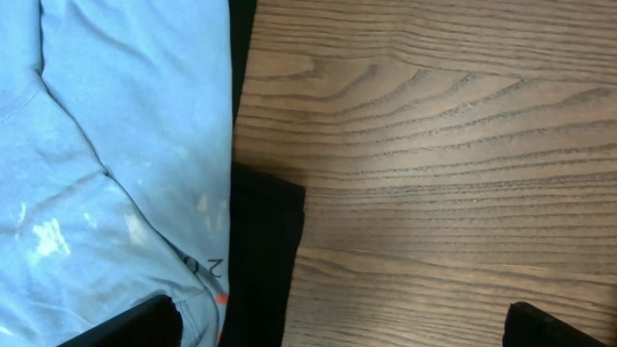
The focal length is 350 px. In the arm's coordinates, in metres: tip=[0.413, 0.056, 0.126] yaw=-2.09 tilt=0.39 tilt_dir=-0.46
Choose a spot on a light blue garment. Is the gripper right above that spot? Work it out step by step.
Light blue garment: at (117, 70)
Where the gripper would land: (345, 230)
Gap right in the image ≈ -0.140 m
Gap up in the image ≈ 0.100 m
Image right, in the arm's axes = (cos(yaw), sin(yaw)) = (cos(-2.09), sin(-2.09)) = (-0.496, -0.868)
Image up, in the arm's axes = (-sin(yaw), cos(yaw)) = (0.868, -0.496)
Move = gap right × image right + gap up × image up = -0.140 × (-0.496, -0.868) + 0.100 × (0.868, -0.496) = (0.156, 0.072) m
Target = tip + move = (0.413, 0.056) + (0.156, 0.072) = (0.569, 0.128) m
Distance to move = √(0.156² + 0.072²) = 0.172 m
Lined up (within 0.02 m)? 0.172 ≥ 0.02, so no
